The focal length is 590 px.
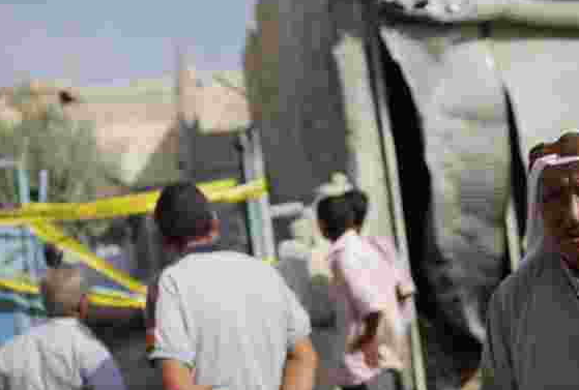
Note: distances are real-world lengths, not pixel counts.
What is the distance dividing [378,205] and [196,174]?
1449cm

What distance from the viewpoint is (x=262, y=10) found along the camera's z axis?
10383mm

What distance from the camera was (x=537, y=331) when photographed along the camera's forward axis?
1.49 m

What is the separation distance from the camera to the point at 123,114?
26286mm

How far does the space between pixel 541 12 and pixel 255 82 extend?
8.78m

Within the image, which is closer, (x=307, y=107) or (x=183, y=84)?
(x=307, y=107)

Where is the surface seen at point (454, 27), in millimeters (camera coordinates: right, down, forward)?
(1256, -1273, 4593)

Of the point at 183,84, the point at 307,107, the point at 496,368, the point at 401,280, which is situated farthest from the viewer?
the point at 183,84

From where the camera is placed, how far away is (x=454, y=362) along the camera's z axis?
16.6 ft

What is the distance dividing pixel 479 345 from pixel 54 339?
3523mm

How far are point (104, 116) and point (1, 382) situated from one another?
81.0ft

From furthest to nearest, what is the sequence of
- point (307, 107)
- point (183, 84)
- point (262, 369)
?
point (183, 84)
point (307, 107)
point (262, 369)

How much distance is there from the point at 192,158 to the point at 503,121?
16.0 meters

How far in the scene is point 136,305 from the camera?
3.87 meters

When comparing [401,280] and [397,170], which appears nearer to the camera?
[401,280]

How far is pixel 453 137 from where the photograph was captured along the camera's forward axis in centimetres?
451

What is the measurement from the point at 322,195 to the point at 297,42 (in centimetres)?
255

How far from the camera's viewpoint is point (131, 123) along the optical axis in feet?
86.3

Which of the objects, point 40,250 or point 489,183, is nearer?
point 40,250

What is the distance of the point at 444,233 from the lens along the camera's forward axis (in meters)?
4.57

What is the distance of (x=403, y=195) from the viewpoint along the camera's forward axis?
5393mm

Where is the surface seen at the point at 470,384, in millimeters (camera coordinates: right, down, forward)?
(1547, 1620, 4963)

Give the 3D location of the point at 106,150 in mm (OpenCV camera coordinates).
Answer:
(-7516, -1797, 24546)
